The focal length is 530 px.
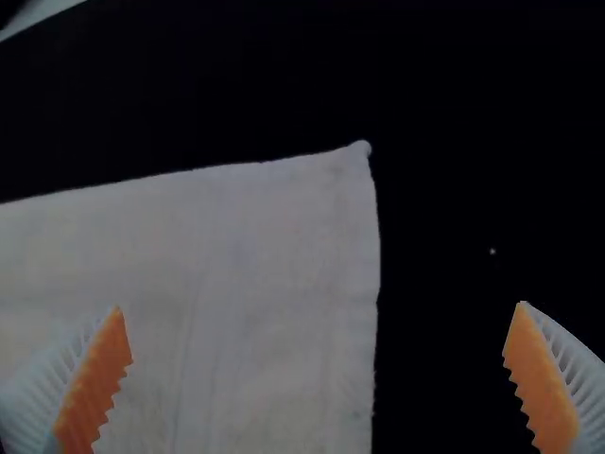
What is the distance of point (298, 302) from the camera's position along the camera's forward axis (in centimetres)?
22.8

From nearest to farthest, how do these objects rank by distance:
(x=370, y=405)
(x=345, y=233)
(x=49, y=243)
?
(x=370, y=405) < (x=345, y=233) < (x=49, y=243)

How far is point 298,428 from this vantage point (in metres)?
0.20

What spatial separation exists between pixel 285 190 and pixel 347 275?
6.0 centimetres

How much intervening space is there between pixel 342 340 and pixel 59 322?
15.9 cm

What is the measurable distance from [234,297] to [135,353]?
58mm

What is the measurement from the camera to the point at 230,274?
244 mm

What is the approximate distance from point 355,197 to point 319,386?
92mm

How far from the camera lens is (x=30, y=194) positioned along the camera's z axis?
1.077 ft

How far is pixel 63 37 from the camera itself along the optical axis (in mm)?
468

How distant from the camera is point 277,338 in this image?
221 millimetres

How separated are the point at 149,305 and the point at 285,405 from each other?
8.9 cm

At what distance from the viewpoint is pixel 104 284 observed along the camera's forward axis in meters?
0.26

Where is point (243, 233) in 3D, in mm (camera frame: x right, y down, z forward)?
(-32, -2, 255)

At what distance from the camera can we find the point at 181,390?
22.0 cm

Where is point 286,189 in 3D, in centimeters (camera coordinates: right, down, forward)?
(-1.1, -2.3, 26.3)

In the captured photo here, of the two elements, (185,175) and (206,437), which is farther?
(185,175)

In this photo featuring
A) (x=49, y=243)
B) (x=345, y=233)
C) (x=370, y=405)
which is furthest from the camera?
(x=49, y=243)

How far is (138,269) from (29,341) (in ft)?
0.28

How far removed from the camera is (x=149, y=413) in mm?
217

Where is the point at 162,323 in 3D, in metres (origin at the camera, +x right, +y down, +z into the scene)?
(-0.071, 0.042, 0.240)

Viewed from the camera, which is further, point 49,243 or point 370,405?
point 49,243

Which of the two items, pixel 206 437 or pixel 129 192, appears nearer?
pixel 206 437
